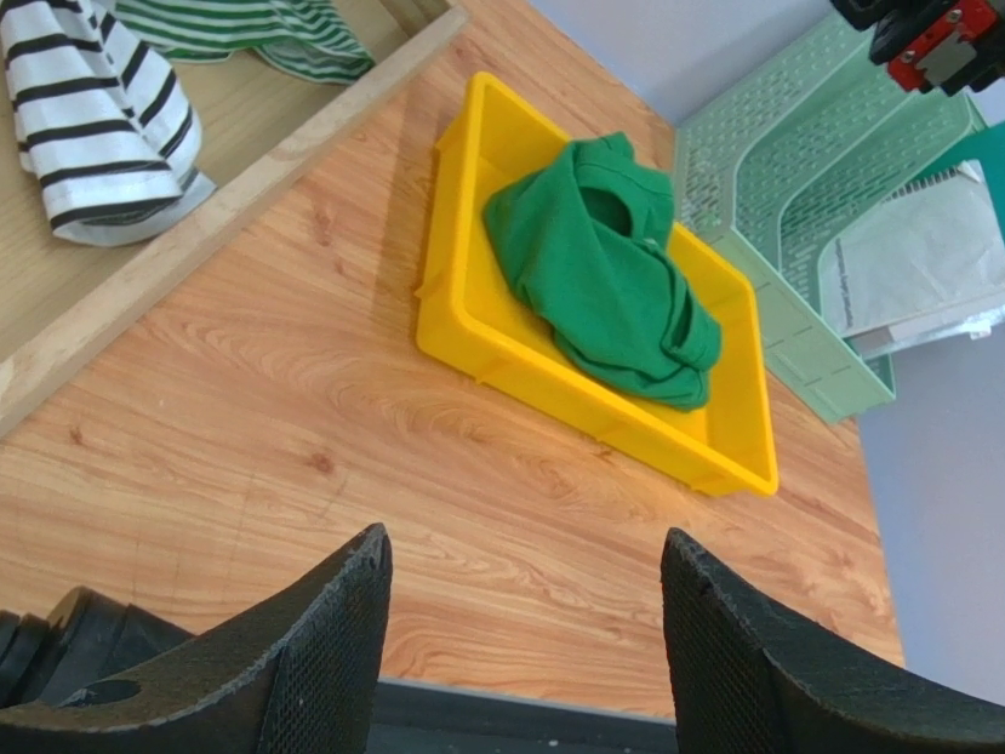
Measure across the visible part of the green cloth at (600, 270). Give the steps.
Actual size ≈ 21.0 cm
Opposite edges: (561, 153), (642, 395)
Size in pixels = √((642 − 561)² + (395 − 153)²) = 255 px
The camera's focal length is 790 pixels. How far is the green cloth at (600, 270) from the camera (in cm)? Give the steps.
Distance = focal length × actual size / size in pixels = 790 × 21.0 / 255 = 65.1 cm
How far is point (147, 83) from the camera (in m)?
0.418
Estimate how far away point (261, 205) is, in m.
0.463
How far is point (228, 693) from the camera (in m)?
0.073
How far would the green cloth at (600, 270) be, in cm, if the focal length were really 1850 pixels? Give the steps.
Distance = focal length × actual size / size in pixels = 1850 × 21.0 / 255 = 152.4 cm
